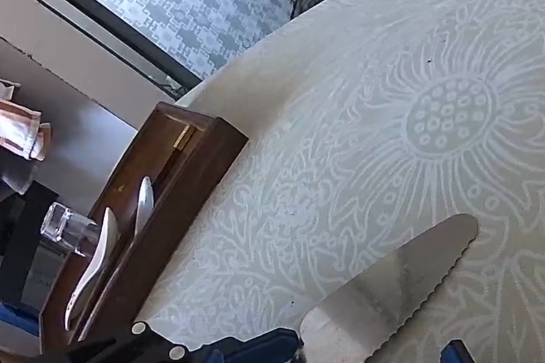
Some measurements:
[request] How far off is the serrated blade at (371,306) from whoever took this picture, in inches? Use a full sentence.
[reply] The camera sees the serrated blade at (371,306) at a depth of 6 inches.
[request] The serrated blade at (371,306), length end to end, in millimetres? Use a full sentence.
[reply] Lengthwise, the serrated blade at (371,306) comes in at around 85 millimetres.
